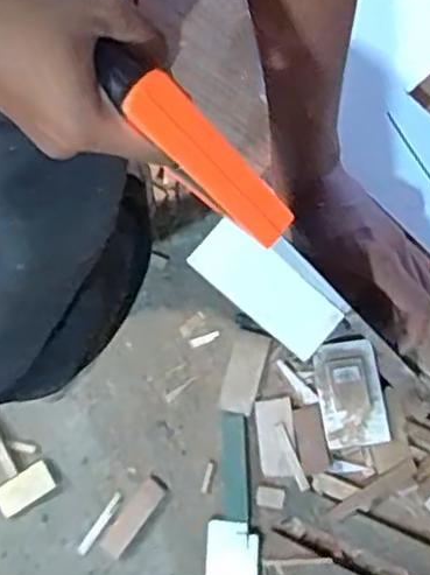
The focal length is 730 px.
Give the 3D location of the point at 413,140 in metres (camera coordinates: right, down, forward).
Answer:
(0.148, -0.110, 0.531)

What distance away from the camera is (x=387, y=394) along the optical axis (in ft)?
3.96

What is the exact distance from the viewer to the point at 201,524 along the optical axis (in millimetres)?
1239

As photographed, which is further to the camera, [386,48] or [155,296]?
[155,296]

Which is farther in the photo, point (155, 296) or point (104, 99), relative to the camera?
point (155, 296)

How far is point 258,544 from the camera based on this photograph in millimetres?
1233

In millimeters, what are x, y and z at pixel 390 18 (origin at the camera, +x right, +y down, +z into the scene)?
(136, -208, 539)

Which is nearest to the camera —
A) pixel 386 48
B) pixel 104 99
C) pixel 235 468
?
pixel 104 99

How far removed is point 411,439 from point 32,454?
0.62m

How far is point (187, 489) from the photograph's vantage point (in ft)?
4.09

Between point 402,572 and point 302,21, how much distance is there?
1048 millimetres

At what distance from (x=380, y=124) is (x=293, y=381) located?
755 mm

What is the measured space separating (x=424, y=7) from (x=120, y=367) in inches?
34.57

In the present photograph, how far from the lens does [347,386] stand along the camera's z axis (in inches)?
47.54

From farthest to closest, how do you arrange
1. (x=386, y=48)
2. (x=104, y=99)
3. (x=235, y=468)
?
1. (x=235, y=468)
2. (x=386, y=48)
3. (x=104, y=99)

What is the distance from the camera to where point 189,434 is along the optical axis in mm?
1259

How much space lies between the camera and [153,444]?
1.26 metres

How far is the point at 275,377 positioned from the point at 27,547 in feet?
1.59

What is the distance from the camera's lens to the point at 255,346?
1.25 m

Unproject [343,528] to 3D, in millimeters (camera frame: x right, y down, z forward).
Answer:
(204, 377, 1225)

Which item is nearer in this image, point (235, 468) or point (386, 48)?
point (386, 48)

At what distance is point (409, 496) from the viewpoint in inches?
48.07

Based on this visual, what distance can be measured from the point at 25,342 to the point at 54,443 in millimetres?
640
